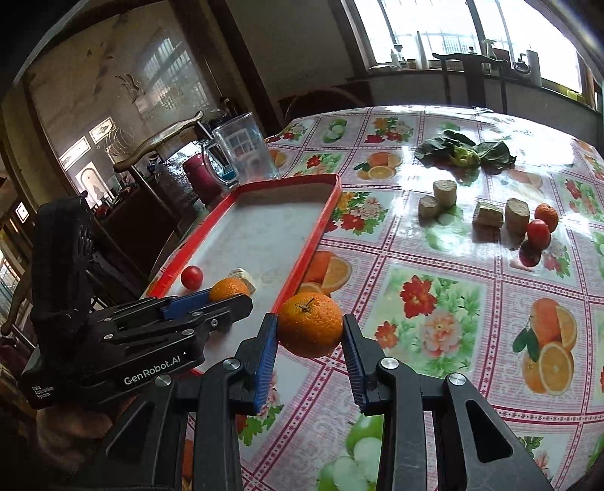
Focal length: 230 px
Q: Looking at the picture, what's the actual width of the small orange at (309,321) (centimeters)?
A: Approx. 3.2 centimetres
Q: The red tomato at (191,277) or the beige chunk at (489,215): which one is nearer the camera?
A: The beige chunk
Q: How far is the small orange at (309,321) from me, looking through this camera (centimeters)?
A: Approx. 10.5 centimetres
